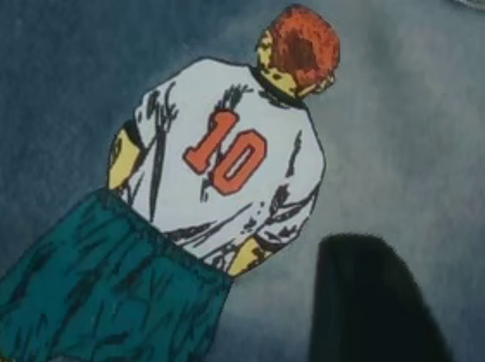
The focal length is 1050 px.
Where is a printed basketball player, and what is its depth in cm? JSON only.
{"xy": [119, 290], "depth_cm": 31.1}
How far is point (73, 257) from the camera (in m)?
0.311
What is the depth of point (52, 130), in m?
0.316
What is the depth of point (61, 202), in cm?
31.3
